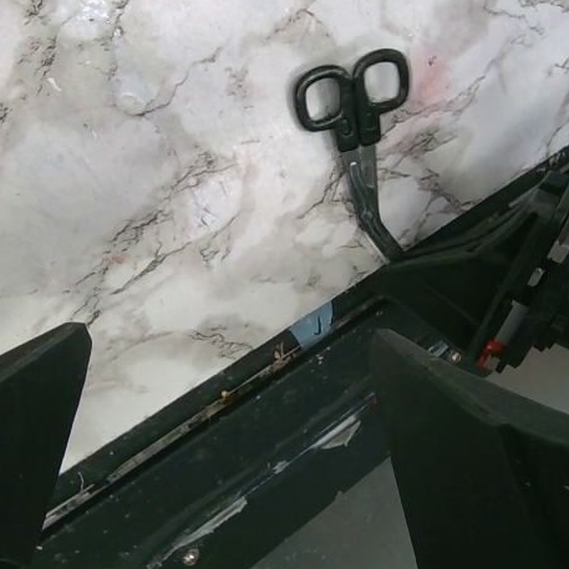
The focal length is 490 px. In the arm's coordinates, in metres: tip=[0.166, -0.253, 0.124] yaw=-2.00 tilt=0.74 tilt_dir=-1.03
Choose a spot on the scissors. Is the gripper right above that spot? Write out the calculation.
Scissors: at (354, 122)
Going straight down, the gripper lands at: (130, 263)
Offset right in the picture ≈ 0.129 m
Offset up in the picture ≈ 0.068 m
Picture right, in the arm's axes = (cos(yaw), sin(yaw)) = (cos(-2.00), sin(-2.00)) = (-0.416, -0.909)
Picture up, in the arm's axes = (-sin(yaw), cos(yaw)) = (0.909, -0.416)
Move = offset right × picture right + offset up × picture up = 0.129 × (-0.416, -0.909) + 0.068 × (0.909, -0.416) = (0.008, -0.146) m
New position = tip + move = (0.166, -0.253) + (0.008, -0.146) = (0.174, -0.399) m
Length of the move = √(0.008² + (-0.146)²) = 0.146 m
Lined up (within 0.02 m)? 0.146 ≥ 0.02, so no
